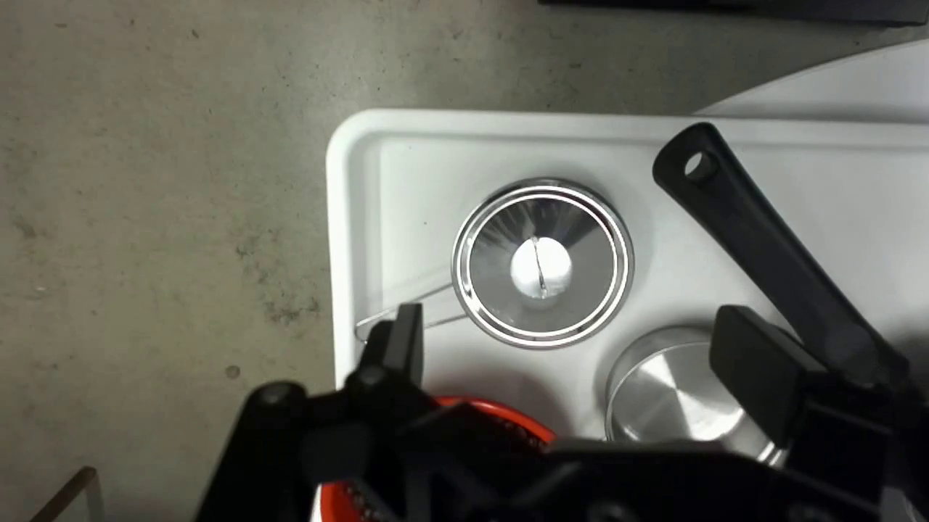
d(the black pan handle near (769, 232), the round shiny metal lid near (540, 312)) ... 12 cm
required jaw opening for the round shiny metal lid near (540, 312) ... 10 cm
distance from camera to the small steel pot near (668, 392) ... 32 cm
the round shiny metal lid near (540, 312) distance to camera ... 30 cm
